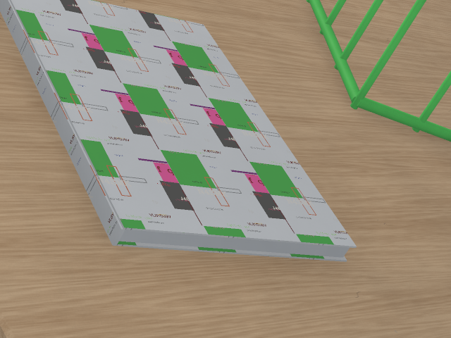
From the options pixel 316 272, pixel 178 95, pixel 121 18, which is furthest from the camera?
pixel 121 18

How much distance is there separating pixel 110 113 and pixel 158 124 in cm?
2.7

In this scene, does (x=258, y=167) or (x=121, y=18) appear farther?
(x=121, y=18)

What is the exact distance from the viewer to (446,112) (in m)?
0.78

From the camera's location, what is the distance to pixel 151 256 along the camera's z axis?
48.2cm

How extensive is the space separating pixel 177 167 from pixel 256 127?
0.09 meters

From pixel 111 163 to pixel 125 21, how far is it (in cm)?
15.0

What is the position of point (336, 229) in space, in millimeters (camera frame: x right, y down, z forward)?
(56, 30, 555)

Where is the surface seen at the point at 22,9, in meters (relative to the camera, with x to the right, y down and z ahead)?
(-0.108, -0.085, 0.585)

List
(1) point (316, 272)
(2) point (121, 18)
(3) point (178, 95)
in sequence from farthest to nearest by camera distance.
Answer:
1. (2) point (121, 18)
2. (3) point (178, 95)
3. (1) point (316, 272)

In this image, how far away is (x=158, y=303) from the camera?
1.504 ft

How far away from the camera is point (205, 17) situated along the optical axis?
0.72 m

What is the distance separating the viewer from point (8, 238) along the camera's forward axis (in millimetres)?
446

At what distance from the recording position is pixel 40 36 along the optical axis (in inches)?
22.47

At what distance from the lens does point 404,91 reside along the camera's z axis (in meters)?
0.78

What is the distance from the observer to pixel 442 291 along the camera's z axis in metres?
0.58

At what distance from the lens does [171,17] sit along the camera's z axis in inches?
26.22

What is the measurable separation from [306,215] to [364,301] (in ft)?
0.17

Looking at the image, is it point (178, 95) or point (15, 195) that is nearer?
point (15, 195)

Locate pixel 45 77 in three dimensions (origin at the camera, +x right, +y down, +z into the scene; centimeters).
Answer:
(-8.9, -4.5, 54.3)

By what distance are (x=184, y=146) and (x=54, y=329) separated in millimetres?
158

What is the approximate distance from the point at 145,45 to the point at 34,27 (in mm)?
71

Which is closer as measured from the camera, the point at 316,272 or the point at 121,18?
the point at 316,272
